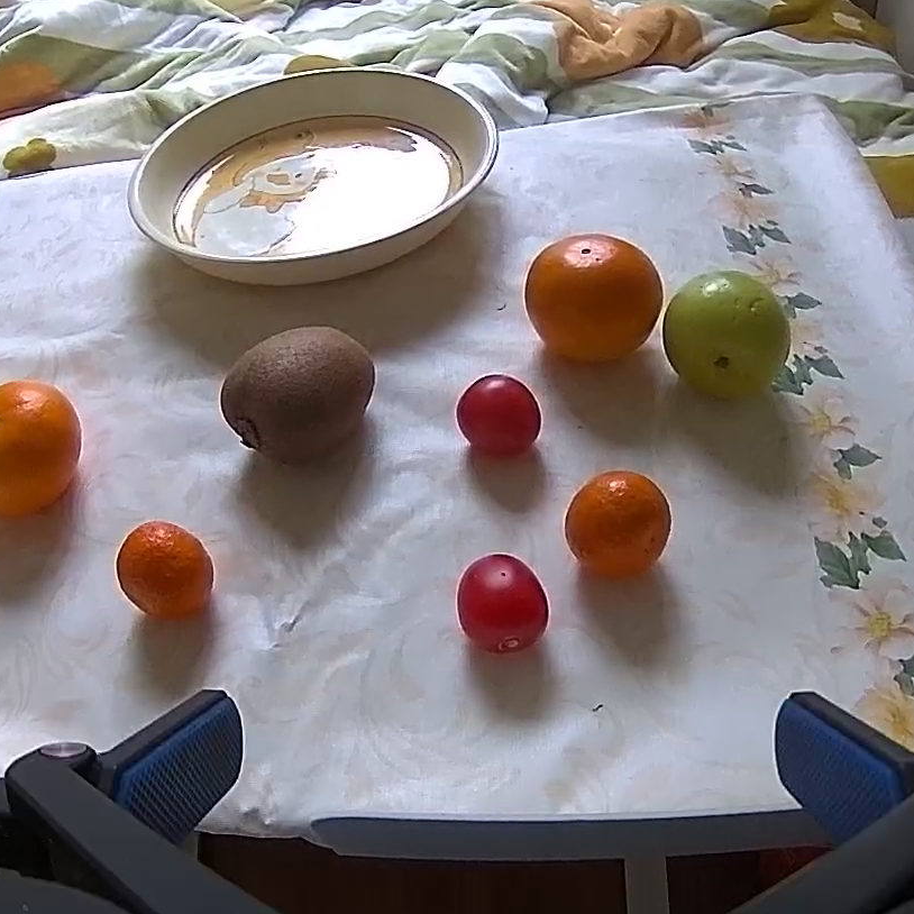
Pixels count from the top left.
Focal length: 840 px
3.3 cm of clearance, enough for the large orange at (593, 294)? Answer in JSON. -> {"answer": false}
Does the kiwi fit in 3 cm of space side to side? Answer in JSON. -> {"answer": false}
